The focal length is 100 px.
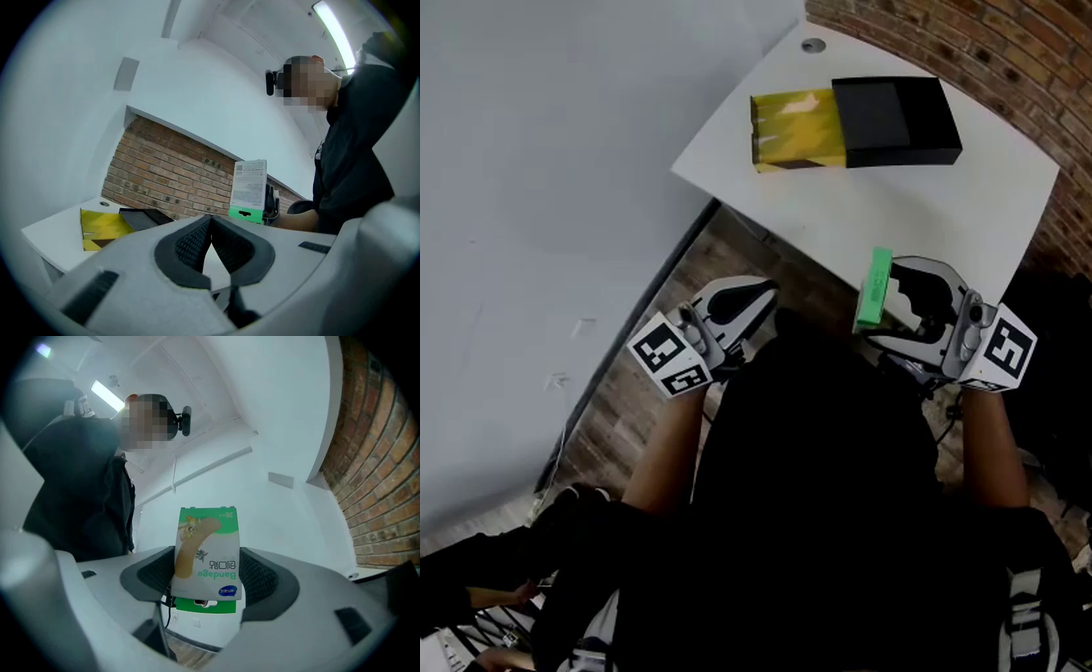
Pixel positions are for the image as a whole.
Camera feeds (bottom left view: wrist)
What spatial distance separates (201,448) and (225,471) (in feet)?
2.687

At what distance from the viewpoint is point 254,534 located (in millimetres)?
787

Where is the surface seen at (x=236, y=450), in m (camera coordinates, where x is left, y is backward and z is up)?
(-0.395, -1.216, 0.687)

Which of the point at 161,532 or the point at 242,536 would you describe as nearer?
the point at 242,536

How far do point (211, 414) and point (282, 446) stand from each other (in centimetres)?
171.0

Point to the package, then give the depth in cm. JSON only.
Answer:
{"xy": [206, 556], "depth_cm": 8.9}

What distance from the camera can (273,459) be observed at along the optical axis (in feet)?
2.596

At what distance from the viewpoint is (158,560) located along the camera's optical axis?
0.065 metres

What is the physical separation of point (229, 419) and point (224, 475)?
141.5cm

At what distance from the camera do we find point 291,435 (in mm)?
488

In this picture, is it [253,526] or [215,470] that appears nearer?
[253,526]

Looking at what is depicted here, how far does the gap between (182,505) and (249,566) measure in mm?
1415

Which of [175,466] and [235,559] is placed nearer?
[235,559]

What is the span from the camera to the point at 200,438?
1867 mm

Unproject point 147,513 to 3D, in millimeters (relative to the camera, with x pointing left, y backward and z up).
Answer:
(1307, -1960, -252)

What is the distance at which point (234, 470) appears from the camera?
3.856ft

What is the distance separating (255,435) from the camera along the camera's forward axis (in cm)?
114.4

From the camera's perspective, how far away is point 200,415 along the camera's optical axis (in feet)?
5.587
